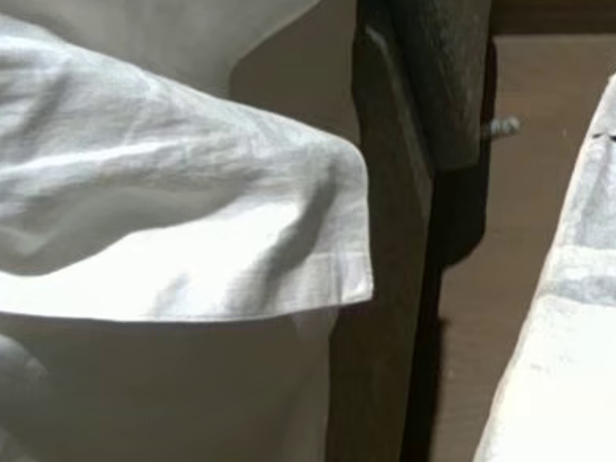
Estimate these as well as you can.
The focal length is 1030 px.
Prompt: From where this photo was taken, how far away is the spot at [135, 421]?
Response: The spot at [135, 421] sits about 13.1 inches away.

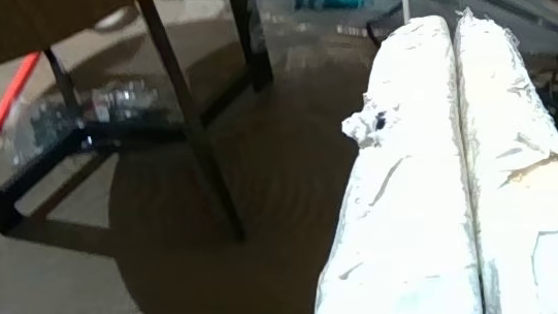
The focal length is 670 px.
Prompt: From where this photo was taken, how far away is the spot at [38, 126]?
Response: The spot at [38, 126] sits about 35.5 inches away.

